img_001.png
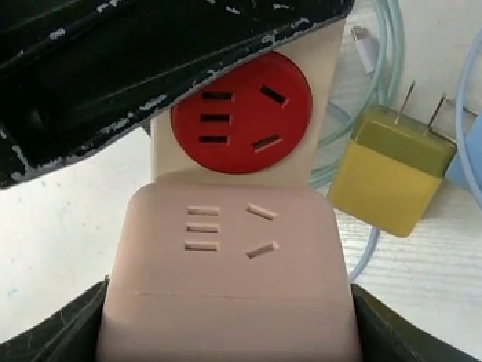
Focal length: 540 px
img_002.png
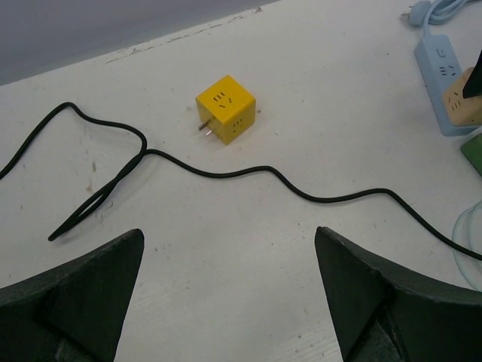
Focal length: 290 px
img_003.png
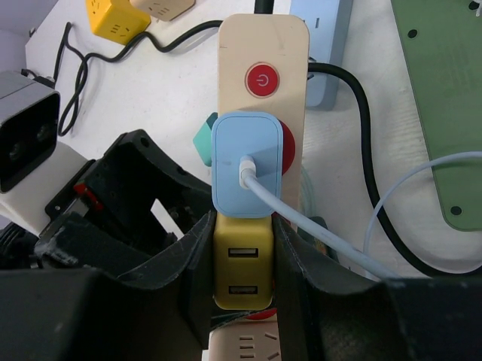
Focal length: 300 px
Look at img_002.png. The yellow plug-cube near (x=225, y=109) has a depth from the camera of 383 millimeters.
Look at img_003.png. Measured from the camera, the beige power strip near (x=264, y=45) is 131 millimeters away.
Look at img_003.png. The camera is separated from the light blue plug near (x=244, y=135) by 116 millimeters.
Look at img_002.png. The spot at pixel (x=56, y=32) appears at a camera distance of 470 millimeters.
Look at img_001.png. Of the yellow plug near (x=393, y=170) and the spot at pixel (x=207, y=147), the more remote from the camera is the yellow plug near (x=393, y=170).
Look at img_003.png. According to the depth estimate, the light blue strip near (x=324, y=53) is 226 millimeters from the camera.
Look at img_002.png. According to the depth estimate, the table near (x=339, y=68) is 480 millimeters from the camera.
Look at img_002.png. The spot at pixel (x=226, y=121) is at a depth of 379 millimeters.
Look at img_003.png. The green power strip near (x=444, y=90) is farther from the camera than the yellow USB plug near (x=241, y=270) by 52 millimeters.
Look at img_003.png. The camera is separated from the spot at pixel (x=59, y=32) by 622 millimeters.
